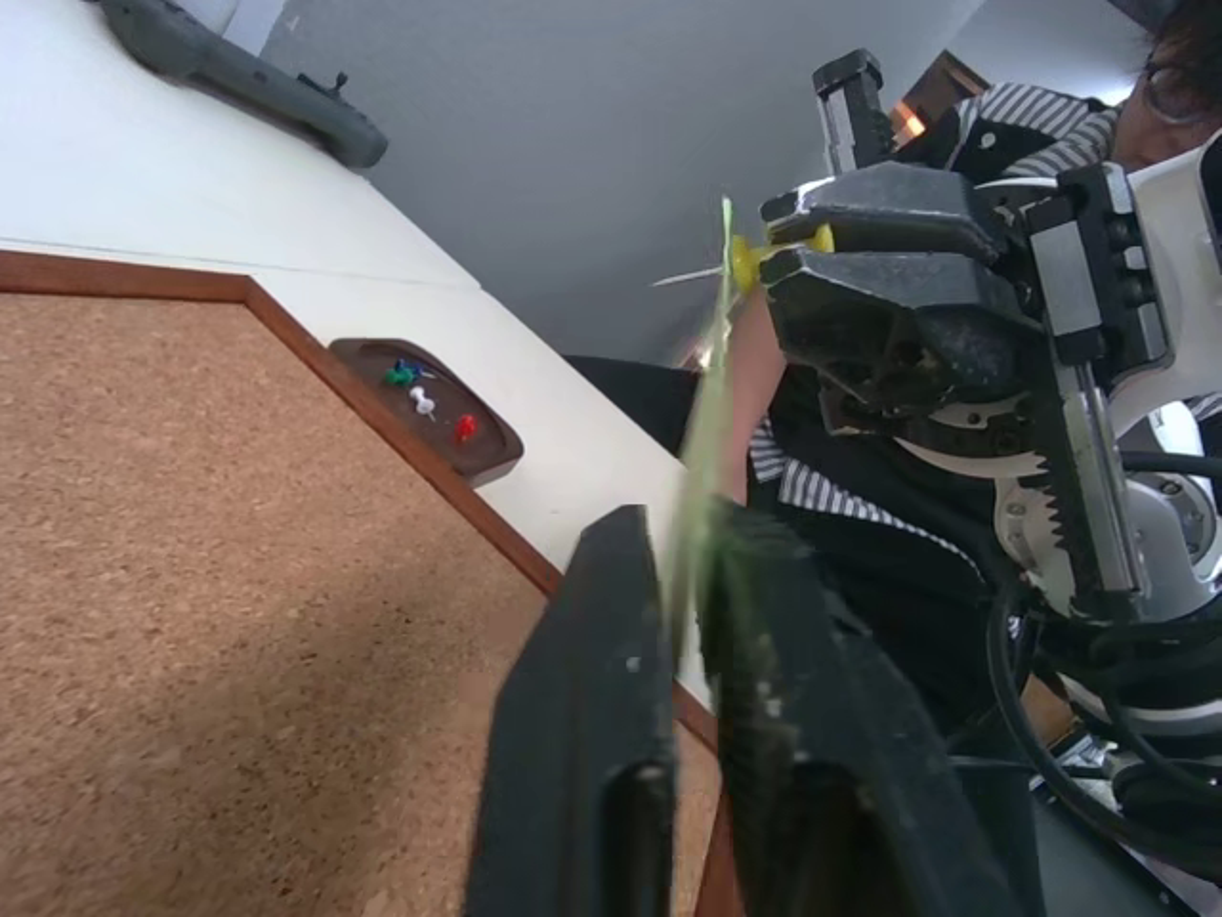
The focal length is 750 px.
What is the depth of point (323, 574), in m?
0.212
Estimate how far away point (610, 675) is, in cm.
6.4
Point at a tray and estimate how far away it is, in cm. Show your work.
Position in the image: (493, 453)
Edge pixels: (365, 338), (502, 469)
Size in the image = √((502 − 365)² + (469 − 338)²) = 190 px
True size ≈ 9.3 cm
Distance from the camera = focal length × true size ÷ size in the image = 750 × 9.3 ÷ 190 = 36.7 cm
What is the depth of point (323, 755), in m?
0.168
